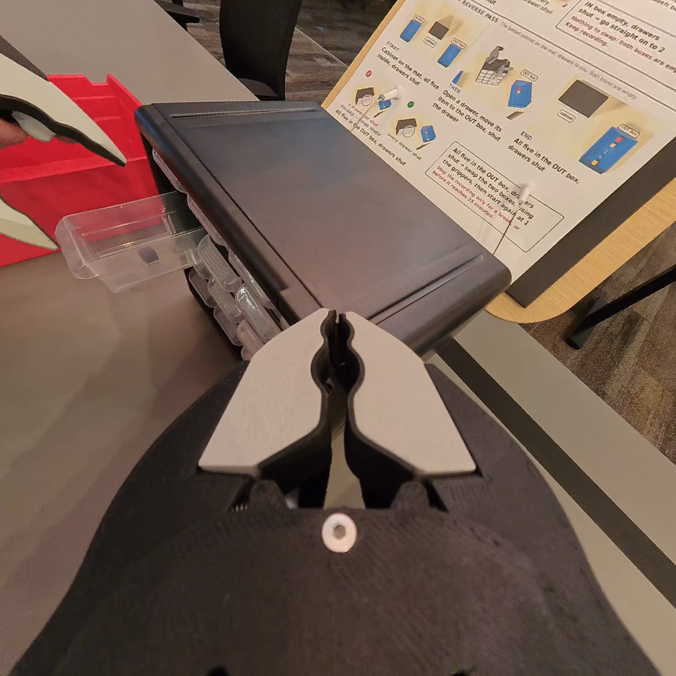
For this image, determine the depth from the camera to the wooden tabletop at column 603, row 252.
238 millimetres

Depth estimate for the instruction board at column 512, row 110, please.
261 millimetres

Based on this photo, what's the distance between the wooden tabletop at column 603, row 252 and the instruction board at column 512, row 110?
153 millimetres

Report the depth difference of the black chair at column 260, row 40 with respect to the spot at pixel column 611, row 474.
580 millimetres

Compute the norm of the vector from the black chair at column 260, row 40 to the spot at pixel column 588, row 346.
2078 millimetres

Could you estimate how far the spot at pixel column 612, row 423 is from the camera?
434 millimetres

